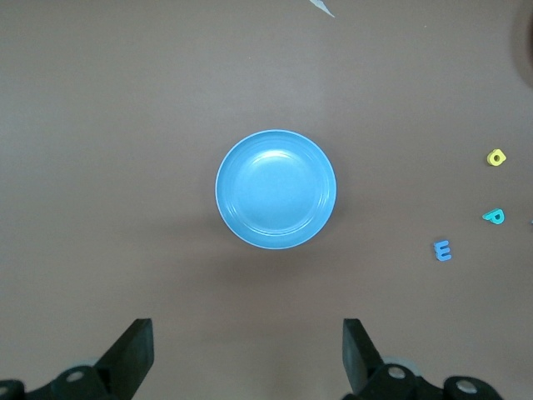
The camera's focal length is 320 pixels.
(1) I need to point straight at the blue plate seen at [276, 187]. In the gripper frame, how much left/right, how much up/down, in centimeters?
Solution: right 2.3 cm and up 5.6 cm
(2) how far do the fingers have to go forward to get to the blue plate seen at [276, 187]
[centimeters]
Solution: about 39.0 cm
